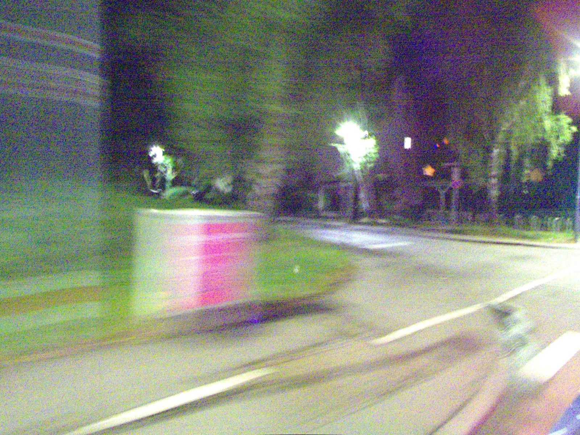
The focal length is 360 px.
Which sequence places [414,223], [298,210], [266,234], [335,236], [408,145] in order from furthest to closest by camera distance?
[408,145] > [298,210] > [414,223] > [335,236] > [266,234]

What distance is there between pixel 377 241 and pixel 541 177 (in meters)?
24.8

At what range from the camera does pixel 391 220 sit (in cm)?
2318

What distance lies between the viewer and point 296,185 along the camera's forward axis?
38.8 m

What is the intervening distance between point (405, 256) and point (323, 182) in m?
25.6

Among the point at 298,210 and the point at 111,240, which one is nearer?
the point at 111,240

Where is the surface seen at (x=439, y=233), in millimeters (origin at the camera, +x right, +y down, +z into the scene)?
(7224, 750, 17151)

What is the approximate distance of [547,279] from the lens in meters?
7.67

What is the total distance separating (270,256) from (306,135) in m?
2.95

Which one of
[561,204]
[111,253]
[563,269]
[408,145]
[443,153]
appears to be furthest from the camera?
[561,204]

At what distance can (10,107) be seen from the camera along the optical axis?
9.98 metres

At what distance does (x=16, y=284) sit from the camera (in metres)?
4.38

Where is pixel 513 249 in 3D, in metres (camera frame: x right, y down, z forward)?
(8.00, 1.11, 12.57)

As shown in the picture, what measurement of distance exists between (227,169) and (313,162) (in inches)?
118

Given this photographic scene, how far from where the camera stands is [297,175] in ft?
127

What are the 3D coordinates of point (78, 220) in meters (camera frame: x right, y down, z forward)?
(-3.47, 0.06, 6.05)

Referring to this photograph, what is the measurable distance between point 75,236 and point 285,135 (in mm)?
3914

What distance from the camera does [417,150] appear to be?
36.6 metres

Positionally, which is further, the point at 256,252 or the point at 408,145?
the point at 408,145

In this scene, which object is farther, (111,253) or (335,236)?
(335,236)

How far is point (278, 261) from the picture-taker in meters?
6.36

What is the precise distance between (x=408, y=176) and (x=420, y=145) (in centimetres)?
386

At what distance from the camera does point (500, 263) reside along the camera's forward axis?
9.64 meters
